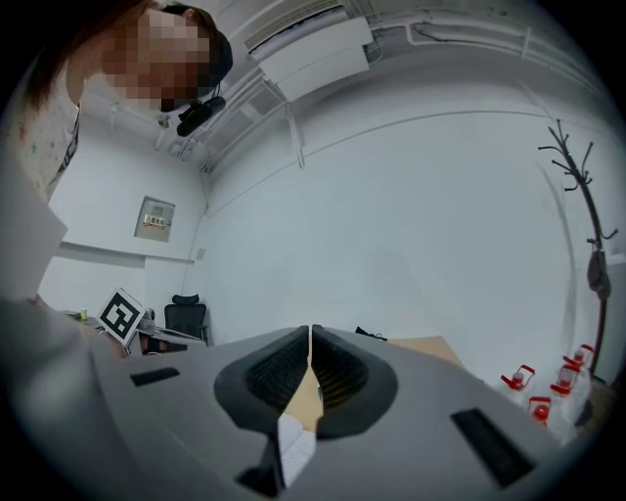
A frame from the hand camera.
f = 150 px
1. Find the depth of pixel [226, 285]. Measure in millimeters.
The camera is 1365 mm from pixel [226, 285].
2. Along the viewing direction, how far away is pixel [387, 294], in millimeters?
Around 699 mm.
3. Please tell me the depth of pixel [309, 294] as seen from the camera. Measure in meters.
The camera is 0.91 m from pixel [309, 294].
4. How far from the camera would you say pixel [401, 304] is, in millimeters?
I'd say 658 mm.
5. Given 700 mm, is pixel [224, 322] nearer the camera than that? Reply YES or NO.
NO.
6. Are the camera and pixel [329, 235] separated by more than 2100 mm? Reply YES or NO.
NO.
